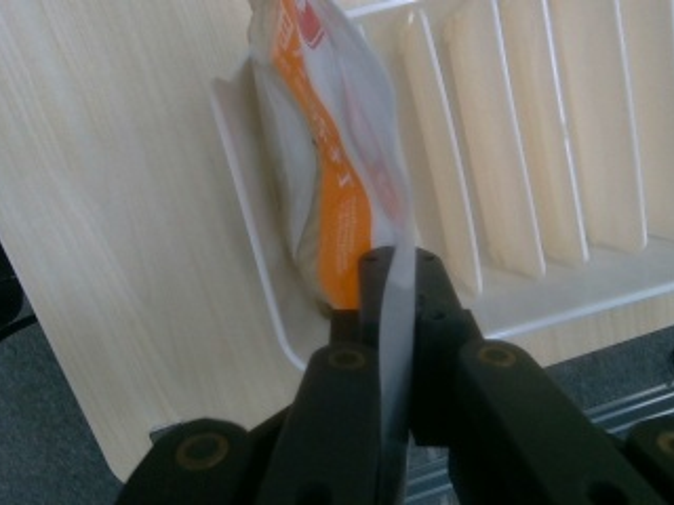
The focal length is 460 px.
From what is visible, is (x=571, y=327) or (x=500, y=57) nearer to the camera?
(x=500, y=57)

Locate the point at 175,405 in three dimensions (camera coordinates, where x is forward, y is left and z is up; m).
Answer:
(0.284, 0.099, -0.094)

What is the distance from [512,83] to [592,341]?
182 millimetres

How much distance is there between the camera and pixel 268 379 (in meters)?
0.283

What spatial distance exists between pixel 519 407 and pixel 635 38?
20.9cm

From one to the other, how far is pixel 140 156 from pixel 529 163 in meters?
0.206

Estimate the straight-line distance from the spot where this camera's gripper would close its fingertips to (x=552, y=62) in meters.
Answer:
0.148

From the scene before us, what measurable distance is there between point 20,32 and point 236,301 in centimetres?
18.1

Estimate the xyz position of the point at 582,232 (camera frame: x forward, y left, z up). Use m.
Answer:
(0.209, -0.115, 0.009)

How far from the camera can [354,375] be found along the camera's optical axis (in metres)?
0.070

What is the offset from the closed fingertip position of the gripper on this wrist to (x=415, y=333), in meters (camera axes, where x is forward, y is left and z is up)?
(-0.029, -0.002, -0.008)

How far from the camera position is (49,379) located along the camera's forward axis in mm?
910

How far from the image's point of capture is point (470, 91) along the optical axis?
0.739 ft

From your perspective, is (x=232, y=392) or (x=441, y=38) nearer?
(x=441, y=38)

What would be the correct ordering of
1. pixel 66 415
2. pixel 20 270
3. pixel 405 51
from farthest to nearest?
pixel 66 415
pixel 20 270
pixel 405 51

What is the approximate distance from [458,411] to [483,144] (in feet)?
0.609

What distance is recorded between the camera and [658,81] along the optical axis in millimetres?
198

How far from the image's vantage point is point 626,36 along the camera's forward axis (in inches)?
7.78

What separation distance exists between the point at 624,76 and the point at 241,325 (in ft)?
0.768

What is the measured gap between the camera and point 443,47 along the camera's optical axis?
0.756 ft

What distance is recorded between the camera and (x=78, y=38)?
243mm

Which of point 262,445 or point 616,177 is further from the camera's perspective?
point 616,177

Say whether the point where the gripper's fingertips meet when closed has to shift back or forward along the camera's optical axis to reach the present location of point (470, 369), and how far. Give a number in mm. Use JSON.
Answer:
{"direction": "back", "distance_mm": 43}

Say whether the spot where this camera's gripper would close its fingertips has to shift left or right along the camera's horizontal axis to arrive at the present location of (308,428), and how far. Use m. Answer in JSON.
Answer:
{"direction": "left", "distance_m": 0.016}

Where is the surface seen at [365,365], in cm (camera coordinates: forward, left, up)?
(7.3, -0.5, -1.8)

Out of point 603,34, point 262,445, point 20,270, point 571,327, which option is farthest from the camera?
point 571,327

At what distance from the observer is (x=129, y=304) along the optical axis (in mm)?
271
